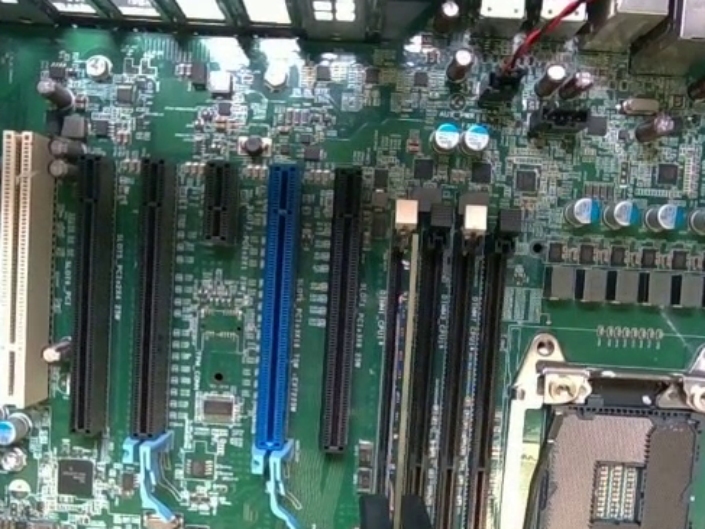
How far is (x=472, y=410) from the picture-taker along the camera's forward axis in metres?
0.19

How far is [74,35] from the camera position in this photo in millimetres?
189

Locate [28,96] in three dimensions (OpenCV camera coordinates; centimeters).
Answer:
(-10.7, -5.5, 18.9)

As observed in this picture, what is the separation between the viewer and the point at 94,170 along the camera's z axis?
18.0cm

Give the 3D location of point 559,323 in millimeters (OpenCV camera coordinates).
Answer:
(68, 20, 187)

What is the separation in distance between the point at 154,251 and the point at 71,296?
0.03 metres

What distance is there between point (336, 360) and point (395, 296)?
28 millimetres

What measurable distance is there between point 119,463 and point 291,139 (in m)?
0.12

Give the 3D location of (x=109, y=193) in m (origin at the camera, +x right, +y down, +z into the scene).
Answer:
(-0.079, -0.023, 0.186)

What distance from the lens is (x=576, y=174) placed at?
0.19 m

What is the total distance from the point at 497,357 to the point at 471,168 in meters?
0.06

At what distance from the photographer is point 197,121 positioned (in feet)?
0.62

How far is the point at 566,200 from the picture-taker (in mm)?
188

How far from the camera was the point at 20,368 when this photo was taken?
0.17 m

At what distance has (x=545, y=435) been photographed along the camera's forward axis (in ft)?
0.61

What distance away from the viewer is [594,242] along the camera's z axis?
0.616 ft

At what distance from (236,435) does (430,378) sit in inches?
2.66

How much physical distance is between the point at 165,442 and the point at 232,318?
47 mm
